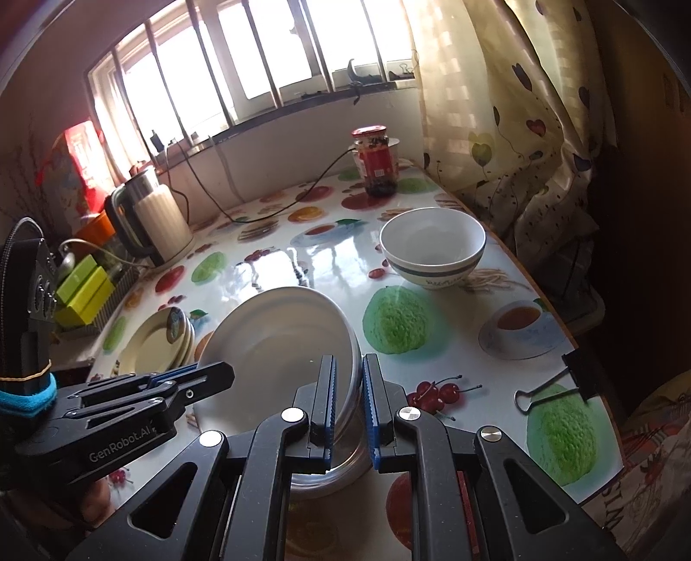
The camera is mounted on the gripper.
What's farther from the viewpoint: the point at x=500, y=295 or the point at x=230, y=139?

The point at x=230, y=139

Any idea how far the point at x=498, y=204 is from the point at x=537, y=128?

23 cm

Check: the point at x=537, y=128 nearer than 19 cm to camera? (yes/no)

No

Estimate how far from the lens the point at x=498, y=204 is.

47 cm

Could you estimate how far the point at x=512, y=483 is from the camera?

5 cm

